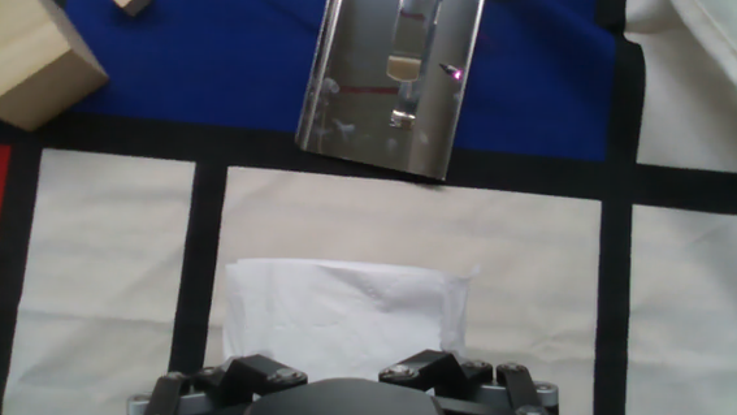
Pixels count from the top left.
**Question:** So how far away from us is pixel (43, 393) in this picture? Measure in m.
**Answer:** About 0.323m.

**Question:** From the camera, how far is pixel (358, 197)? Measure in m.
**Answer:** About 0.339m.

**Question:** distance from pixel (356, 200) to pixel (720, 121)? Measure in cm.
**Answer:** About 22.1cm.

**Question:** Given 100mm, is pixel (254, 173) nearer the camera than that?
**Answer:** No.

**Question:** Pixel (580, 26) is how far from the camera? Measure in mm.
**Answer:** About 347mm.

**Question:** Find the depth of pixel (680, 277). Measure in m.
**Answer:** About 0.349m.

